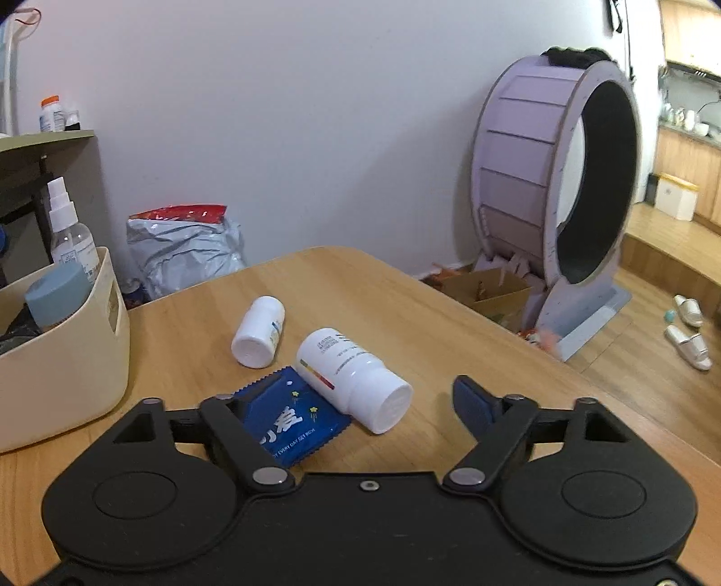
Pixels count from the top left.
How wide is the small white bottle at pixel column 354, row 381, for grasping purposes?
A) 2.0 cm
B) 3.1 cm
B

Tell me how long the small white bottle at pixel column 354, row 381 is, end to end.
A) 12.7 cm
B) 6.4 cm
B

